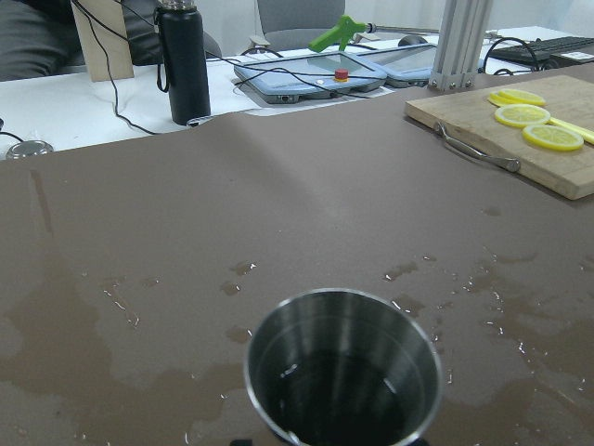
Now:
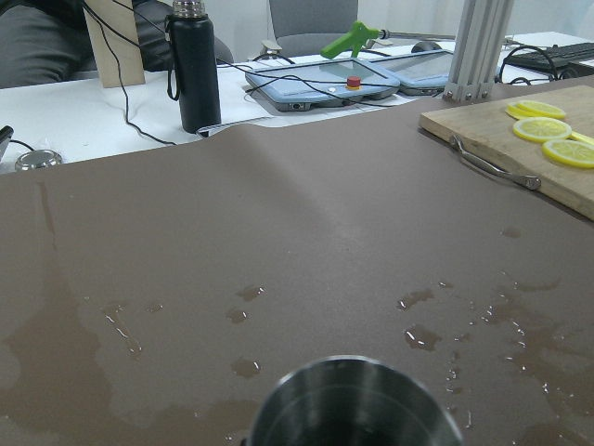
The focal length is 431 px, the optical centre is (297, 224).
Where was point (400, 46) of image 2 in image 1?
[387, 41]
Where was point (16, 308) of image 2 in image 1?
[15, 285]
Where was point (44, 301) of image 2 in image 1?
[42, 278]
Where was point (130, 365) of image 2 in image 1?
[128, 334]
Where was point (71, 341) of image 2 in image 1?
[71, 313]
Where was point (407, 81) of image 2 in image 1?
[394, 73]
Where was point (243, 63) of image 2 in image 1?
[231, 57]
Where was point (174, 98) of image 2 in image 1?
[164, 89]
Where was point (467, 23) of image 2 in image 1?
[450, 14]
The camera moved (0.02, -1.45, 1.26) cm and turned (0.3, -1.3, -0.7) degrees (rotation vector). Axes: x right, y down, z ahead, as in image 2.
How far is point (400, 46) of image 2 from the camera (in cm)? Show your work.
In image 1: (387, 41)
Lens distortion: small
Corrected for the turn = (387, 41) rotated by (-0.3, 1.3, 0.7) degrees = (399, 44)
Parallax in y = 44 - 46 = -2 px, too small to triangulate
Depth by eye ~ 132.9 cm
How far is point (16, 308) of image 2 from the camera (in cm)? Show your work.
In image 1: (15, 285)
Lens distortion: small
Corrected for the turn = (15, 285) rotated by (-0.3, 1.3, 0.7) degrees = (28, 283)
Parallax in y = 283 - 308 = -25 px
Pixels from centre = 283 - 224 = 59 px
Depth = (focal length * move down - pixels from centre * move ahead) / parallax = (431 * (-1.45) - 59 * 1.26) / (-25) = (-624.95 - 74.34) / (-25) = -699.29 / (-25) = 28.0 cm
